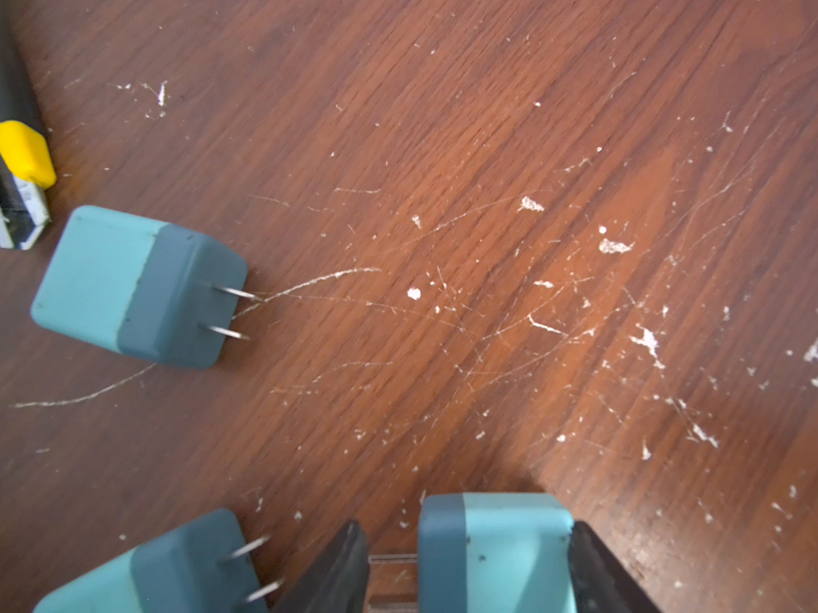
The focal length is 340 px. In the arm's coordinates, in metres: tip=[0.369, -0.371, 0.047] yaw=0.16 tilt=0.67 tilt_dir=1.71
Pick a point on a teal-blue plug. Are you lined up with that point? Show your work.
Teal-blue plug: at (494, 552)
Going straight down, the gripper lands at: (461, 528)
Error right in the picture ≈ 0.008 m
Error up in the picture ≈ -0.005 m
Picture right, in the arm's axes = (cos(yaw), sin(yaw)) = (cos(0.16), sin(0.16)) = (0.987, 0.159)
Picture up, in the arm's axes = (-sin(yaw), cos(yaw)) = (-0.159, 0.987)
Move = error right * picture right + error up * picture up = 0.008 * (0.987, 0.159) + (-0.005) * (-0.159, 0.987) = (0.009, -0.004) m
Goal = tip + move = (0.369, -0.371) + (0.009, -0.004) = (0.378, -0.375) m
Distance to move = sqrt(0.009^2 + (-0.004)^2) = 0.010 m
Lined up (within 0.02 m)? 0.010 < 0.02, so yes
